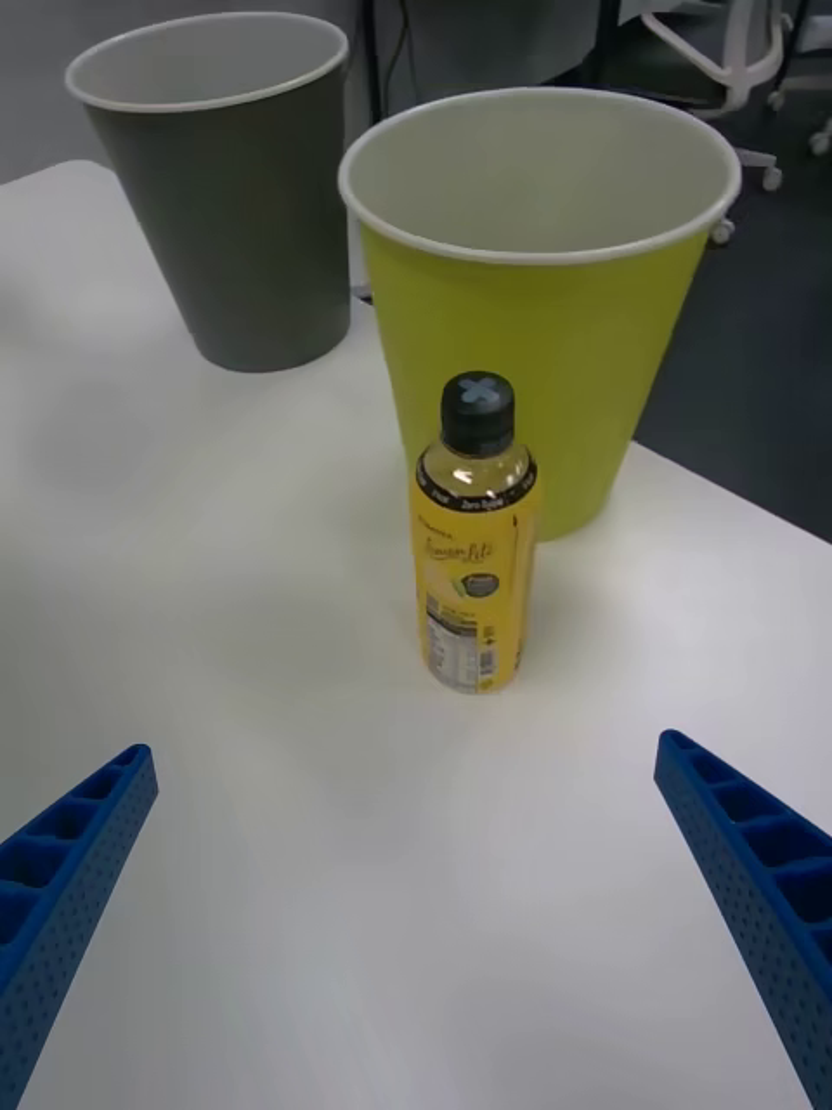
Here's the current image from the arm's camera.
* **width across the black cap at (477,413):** 1 inch
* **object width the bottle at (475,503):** 2 inches
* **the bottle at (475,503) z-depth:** 12 inches
